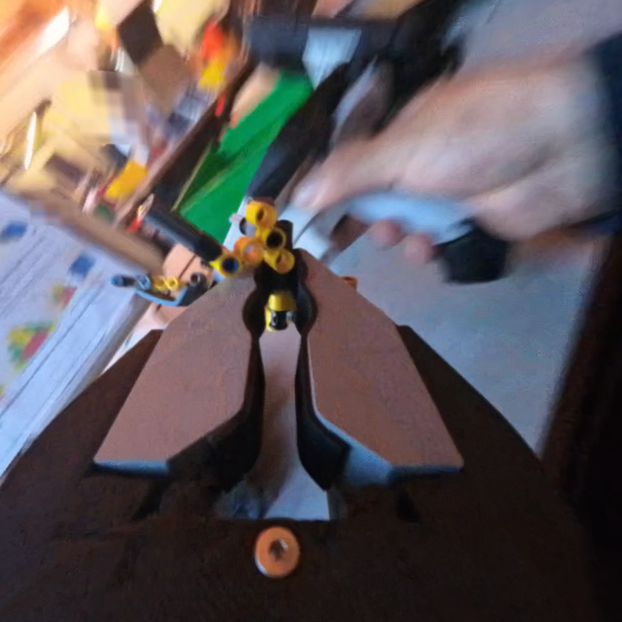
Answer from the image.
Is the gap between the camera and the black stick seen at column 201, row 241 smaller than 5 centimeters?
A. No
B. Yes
A
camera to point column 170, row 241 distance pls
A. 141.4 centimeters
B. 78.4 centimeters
A
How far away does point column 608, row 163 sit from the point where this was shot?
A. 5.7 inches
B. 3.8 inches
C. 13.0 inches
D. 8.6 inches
A
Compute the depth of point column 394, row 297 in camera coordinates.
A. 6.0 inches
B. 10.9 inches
B
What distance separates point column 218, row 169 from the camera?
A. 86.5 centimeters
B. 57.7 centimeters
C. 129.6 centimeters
B
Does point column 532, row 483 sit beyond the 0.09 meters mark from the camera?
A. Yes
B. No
B
